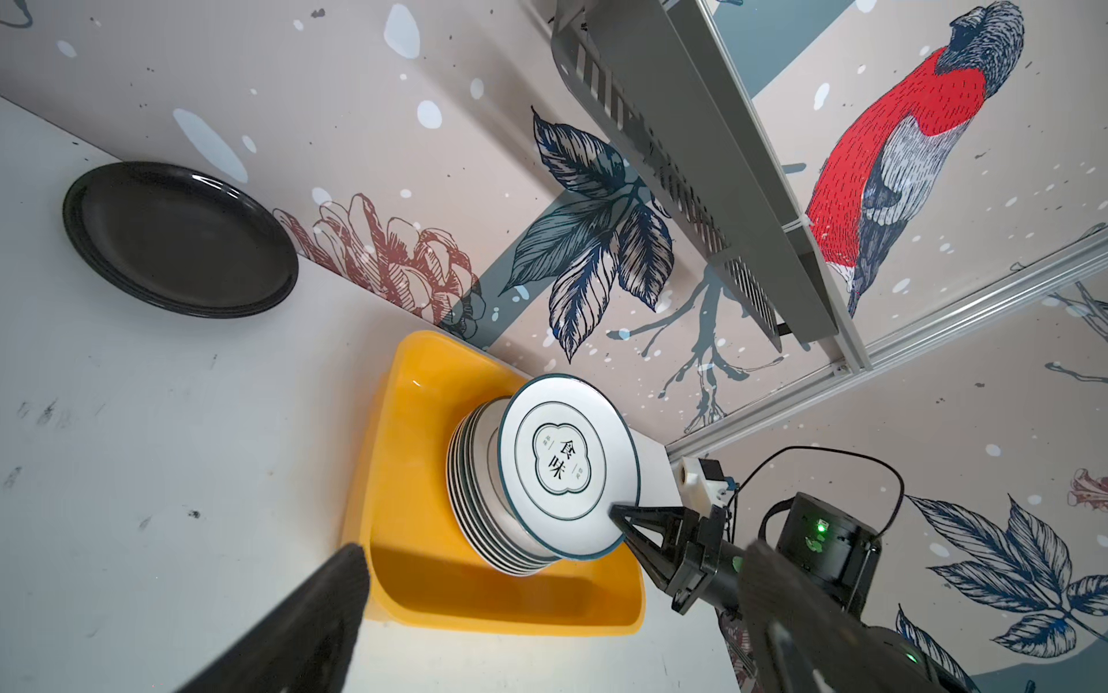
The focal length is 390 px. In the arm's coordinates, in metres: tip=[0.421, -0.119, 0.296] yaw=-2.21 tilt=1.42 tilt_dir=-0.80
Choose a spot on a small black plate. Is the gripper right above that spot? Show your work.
Small black plate: at (180, 240)
Where the gripper would land: below the image
Gap right in the image ≈ -0.182 m
Gap up in the image ≈ 0.272 m
Image right, in the arm's axes = (cos(yaw), sin(yaw)) = (cos(-2.21), sin(-2.21)) = (-0.597, -0.803)
Image up, in the arm's axes = (-sin(yaw), cos(yaw)) = (0.803, -0.597)
Move = gap right × image right + gap up × image up = -0.182 × (-0.597, -0.803) + 0.272 × (0.803, -0.597) = (0.327, -0.016) m
New position = tip + move = (0.421, -0.119) + (0.327, -0.016) = (0.748, -0.135) m
Length of the move = √(0.327² + (-0.016)²) = 0.327 m
Lined up (within 0.02 m)? 0.327 ≥ 0.02, so no
